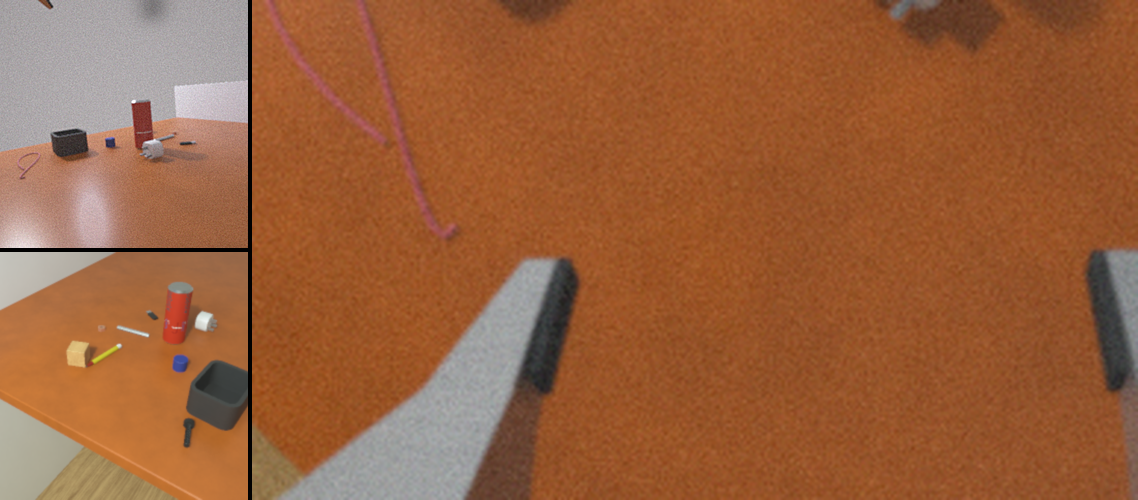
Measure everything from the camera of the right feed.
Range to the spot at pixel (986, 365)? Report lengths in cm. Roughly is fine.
Somewhere near 49 centimetres.
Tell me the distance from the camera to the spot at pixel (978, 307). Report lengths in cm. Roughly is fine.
Roughly 48 centimetres.
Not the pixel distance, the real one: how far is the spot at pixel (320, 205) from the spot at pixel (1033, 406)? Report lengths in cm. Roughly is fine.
Roughly 44 centimetres in a straight line.
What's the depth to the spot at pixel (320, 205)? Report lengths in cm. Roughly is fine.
48 centimetres, roughly.
